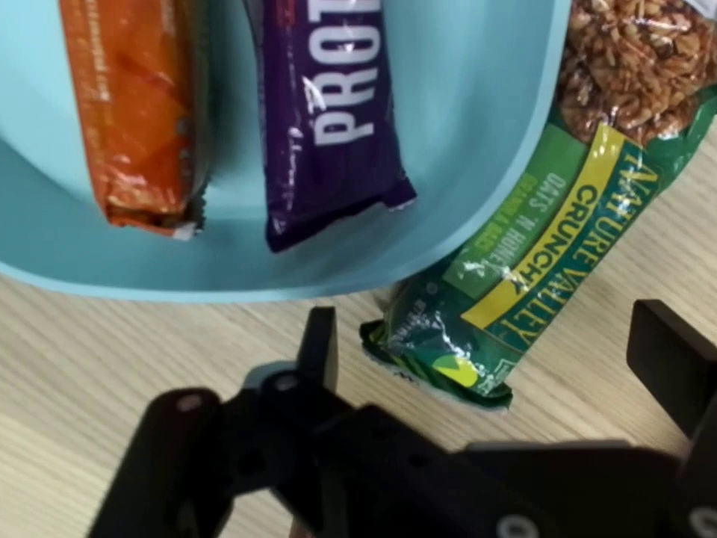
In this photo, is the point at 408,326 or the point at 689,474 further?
the point at 408,326

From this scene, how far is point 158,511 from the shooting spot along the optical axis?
8.1cm

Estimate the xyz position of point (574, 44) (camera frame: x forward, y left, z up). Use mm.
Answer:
(135, -55, 57)

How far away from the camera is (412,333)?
161mm

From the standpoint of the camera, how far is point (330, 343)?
0.434ft

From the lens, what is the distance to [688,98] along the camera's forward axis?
13.3cm

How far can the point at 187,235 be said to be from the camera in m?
0.14

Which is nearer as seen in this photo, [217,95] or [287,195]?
[287,195]

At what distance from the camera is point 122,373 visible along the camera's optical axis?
0.21 metres

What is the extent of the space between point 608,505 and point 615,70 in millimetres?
104

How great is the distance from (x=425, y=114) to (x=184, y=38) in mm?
70

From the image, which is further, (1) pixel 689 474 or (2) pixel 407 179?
(2) pixel 407 179

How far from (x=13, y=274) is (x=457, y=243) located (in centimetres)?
12.5

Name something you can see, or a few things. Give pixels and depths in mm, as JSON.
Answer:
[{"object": "Nature Valley bar", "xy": [563, 239], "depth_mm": 147}]

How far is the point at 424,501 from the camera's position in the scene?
0.07 m

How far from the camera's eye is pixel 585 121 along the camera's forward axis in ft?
0.45

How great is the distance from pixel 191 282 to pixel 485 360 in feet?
0.29

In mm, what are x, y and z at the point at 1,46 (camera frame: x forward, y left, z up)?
(163, 104, 65)
